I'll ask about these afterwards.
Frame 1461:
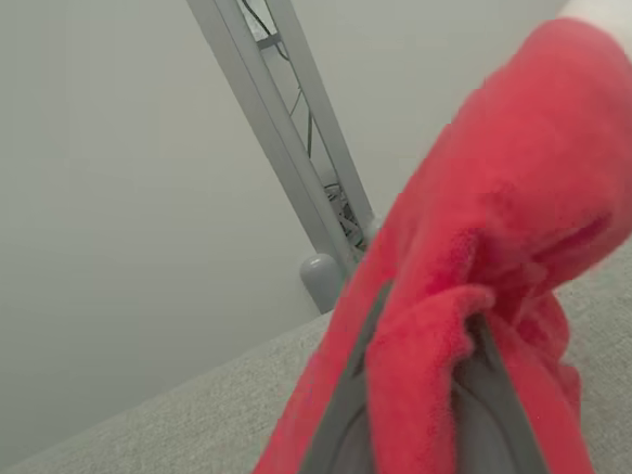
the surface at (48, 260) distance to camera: 48.8 cm
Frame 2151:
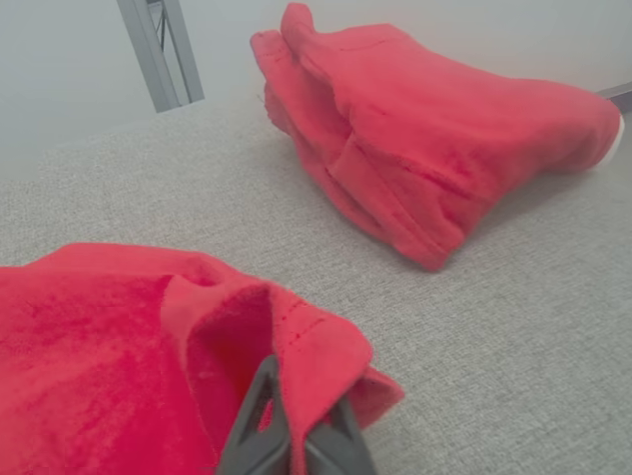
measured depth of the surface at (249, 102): 38.1 cm
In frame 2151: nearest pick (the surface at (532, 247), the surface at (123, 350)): the surface at (123, 350)
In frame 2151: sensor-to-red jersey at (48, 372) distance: 12.9 cm
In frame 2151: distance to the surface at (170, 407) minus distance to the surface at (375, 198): -7.3 cm
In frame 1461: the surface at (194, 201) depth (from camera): 49.1 cm
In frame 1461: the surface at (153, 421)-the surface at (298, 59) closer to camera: the surface at (153, 421)
